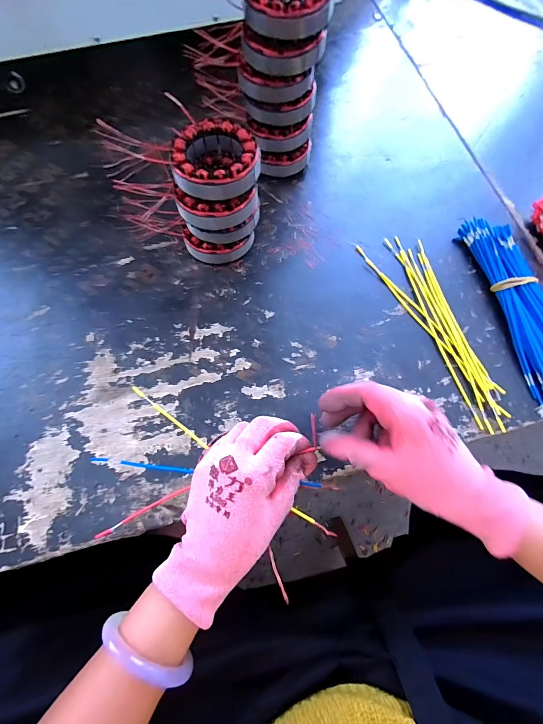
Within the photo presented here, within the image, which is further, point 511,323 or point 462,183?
point 462,183

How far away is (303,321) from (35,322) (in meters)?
0.315

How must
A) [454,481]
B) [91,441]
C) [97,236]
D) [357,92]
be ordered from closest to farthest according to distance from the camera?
[454,481] < [91,441] < [97,236] < [357,92]

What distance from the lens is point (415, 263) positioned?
415 millimetres

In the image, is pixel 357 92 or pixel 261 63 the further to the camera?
pixel 357 92

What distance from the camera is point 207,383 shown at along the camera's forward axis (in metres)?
0.360

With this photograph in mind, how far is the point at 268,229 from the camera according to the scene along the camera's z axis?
1.440 feet

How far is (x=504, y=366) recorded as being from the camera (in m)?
0.367

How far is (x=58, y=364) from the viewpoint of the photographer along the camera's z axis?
1.194ft

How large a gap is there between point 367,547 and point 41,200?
933 millimetres

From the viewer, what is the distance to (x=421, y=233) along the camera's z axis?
0.430 metres

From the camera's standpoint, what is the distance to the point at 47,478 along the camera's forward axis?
0.319 meters

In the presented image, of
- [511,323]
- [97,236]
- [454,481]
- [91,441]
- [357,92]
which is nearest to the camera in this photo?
[454,481]

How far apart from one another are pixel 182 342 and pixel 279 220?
21.5 cm

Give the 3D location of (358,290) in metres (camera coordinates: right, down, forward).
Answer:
(0.107, -0.088, 0.405)

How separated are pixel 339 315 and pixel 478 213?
0.248m

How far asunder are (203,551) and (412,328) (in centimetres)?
31.3

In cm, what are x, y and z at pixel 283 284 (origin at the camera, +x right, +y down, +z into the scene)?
(1.5, -9.7, 40.8)

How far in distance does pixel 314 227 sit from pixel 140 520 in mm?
394

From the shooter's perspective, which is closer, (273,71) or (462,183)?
(273,71)

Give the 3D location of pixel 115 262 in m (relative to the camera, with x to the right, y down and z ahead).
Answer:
(-0.198, -0.127, 0.417)

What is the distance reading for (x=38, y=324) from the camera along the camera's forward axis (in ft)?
1.265

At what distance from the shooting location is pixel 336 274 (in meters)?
0.413
